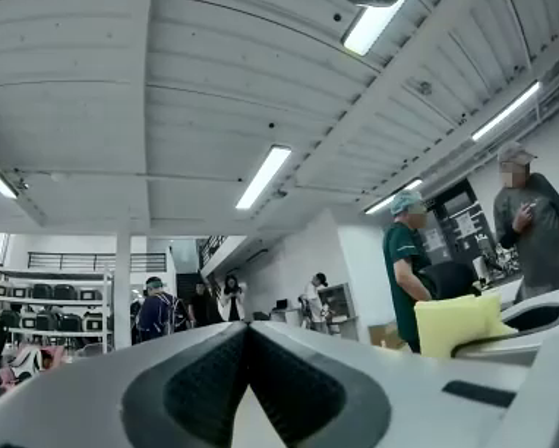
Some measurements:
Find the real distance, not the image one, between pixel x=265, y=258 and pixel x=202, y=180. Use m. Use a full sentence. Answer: Pixel x=265, y=258 and pixel x=202, y=180 are 3.892 m apart.
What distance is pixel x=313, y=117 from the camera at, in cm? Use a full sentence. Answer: The estimated depth of pixel x=313, y=117 from the camera is 220.1 cm.
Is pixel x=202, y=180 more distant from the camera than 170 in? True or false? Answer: false
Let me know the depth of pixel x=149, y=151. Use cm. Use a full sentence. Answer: The range from the camera to pixel x=149, y=151 is 203.4 cm.
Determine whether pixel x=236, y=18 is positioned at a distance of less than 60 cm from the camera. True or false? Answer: false
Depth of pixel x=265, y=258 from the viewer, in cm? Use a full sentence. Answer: Along the camera's viewing axis, pixel x=265, y=258 is 604.9 cm out.
